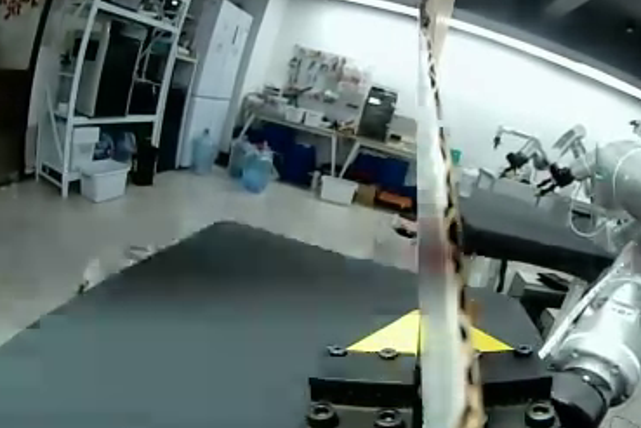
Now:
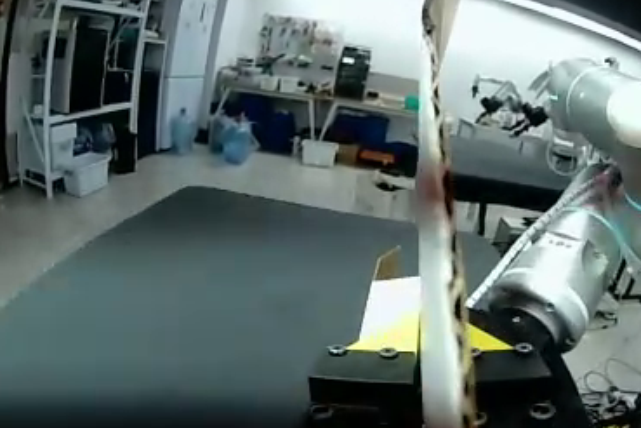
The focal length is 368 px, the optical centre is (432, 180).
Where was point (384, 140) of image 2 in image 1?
[403, 183]
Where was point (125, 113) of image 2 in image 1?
[149, 126]
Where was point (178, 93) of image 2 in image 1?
[203, 113]
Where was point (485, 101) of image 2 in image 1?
[510, 157]
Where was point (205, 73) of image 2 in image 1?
[232, 97]
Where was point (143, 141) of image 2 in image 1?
[164, 156]
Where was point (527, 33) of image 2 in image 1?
[551, 88]
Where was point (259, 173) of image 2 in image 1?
[276, 204]
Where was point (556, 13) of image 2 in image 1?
[582, 68]
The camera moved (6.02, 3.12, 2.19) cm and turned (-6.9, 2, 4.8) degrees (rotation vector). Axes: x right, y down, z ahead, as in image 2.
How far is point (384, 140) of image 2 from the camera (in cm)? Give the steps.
Match in image 1: (403, 183)
Lens distortion: small
Corrected for the turn = (403, 183) rotated by (6.9, -2, -4.8) degrees = (388, 141)
Shift in x = 388 - 384 = 4 px, too small to triangulate
Depth: about 448.3 cm
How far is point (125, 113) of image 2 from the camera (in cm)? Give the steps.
Match in image 1: (149, 126)
Lens distortion: too large to triangulate
Depth: about 249.2 cm
